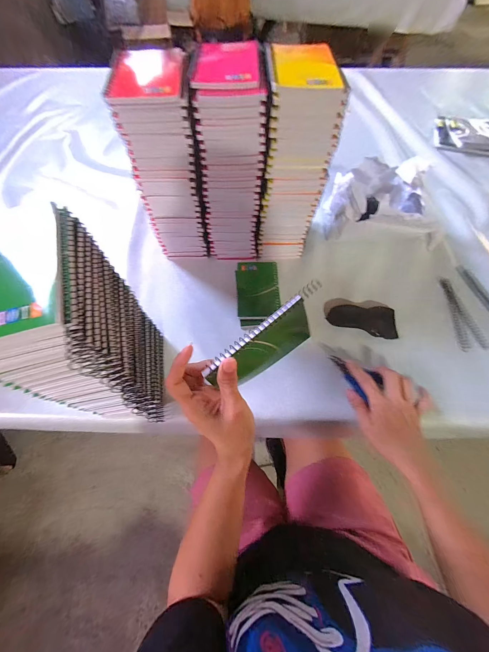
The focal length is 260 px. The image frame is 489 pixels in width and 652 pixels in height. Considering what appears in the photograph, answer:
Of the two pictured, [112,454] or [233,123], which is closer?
[233,123]

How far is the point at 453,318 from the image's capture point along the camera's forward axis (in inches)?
18.71

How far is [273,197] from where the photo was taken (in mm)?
420

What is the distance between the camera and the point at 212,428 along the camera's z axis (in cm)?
25.3

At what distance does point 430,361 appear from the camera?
447mm

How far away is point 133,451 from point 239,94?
1.158 m

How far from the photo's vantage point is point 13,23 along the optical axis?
1.253 meters

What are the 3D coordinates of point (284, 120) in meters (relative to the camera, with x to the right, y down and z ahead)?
(0.050, -0.257, 0.325)

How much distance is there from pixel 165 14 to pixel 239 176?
1948 millimetres

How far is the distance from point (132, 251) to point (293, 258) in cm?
34.0

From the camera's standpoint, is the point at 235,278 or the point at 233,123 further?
the point at 235,278

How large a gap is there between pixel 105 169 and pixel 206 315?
23.86 inches

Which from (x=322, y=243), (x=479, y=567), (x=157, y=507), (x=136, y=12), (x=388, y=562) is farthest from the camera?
(x=136, y=12)

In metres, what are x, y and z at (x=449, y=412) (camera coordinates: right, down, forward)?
(0.331, 0.140, 0.425)

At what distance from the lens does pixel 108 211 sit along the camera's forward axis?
2.334 feet

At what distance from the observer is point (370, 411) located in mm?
363

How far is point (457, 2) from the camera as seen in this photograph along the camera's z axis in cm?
145.3

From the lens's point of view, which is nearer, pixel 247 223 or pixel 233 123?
pixel 233 123

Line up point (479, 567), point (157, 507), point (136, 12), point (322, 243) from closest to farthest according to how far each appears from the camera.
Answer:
1. point (479, 567)
2. point (322, 243)
3. point (157, 507)
4. point (136, 12)

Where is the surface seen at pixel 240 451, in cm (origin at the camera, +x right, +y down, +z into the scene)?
(-0.5, 12.8, 26.3)

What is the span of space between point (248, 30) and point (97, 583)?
8.636ft

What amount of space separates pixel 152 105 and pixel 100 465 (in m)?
1.154

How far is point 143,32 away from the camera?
4.278 ft
